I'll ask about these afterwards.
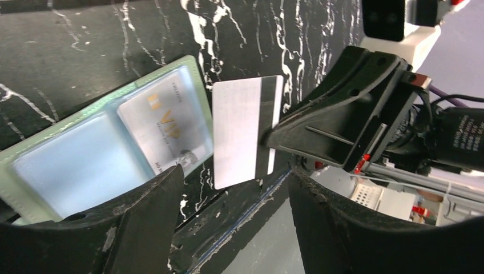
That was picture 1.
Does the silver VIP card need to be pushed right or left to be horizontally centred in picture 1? Right
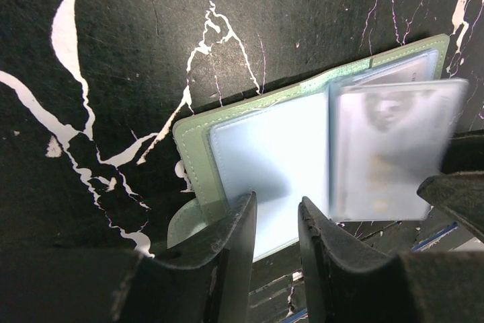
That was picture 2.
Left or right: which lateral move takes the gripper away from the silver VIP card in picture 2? Left
